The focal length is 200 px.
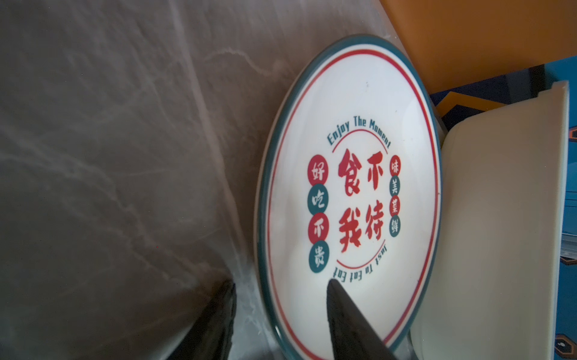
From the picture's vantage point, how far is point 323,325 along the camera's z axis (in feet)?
0.398

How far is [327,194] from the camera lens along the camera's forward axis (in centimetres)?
12.9

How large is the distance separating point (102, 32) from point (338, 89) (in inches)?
4.33

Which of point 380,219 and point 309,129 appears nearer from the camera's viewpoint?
point 309,129

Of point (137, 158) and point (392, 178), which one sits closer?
point (137, 158)

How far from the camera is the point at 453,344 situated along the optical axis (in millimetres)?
170

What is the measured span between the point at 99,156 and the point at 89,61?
0.097 feet

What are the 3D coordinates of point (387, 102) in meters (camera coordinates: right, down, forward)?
(0.082, -0.053, 0.155)

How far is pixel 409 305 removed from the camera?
16.5 centimetres

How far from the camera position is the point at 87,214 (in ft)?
0.224

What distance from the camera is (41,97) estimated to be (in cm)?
6.1

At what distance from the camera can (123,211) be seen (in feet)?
0.242

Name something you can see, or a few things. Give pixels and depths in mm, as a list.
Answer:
- red-lettered plate [352,193]: 143 mm
- countertop [109,140]: 71 mm

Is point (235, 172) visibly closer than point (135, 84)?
No

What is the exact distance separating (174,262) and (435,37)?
0.296 metres

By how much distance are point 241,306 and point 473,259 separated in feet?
0.623

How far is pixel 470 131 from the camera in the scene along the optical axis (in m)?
0.216

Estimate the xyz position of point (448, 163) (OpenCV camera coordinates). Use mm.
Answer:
(181, -13, 218)
